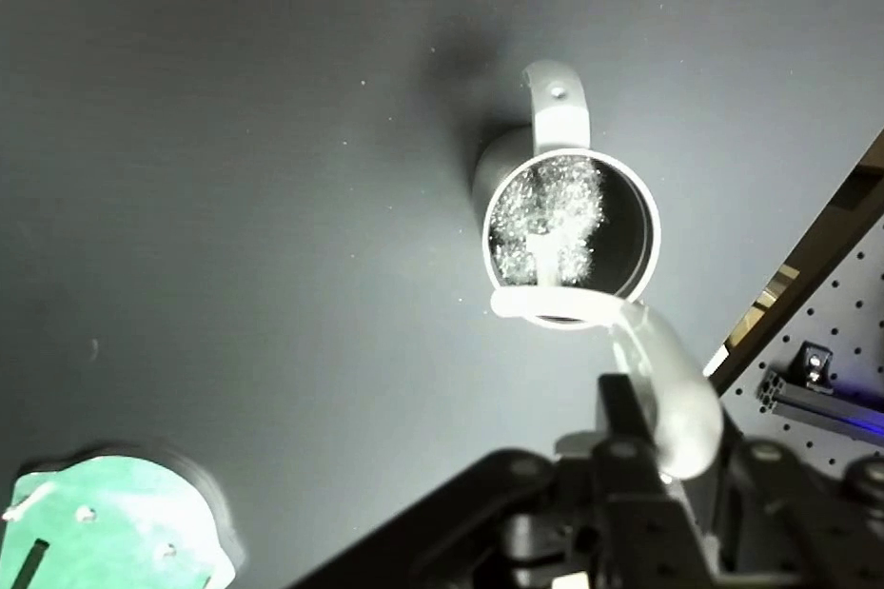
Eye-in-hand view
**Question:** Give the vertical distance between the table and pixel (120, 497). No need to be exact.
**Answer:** 19 mm.

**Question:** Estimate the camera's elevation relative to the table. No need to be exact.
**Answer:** 551 mm.

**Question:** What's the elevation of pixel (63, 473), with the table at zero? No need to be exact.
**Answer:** 19 mm.

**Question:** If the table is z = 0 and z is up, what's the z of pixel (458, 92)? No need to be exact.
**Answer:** 0 mm.

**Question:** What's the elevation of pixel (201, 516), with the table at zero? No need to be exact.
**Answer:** 18 mm.

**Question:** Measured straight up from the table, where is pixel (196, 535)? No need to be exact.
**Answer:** 19 mm.

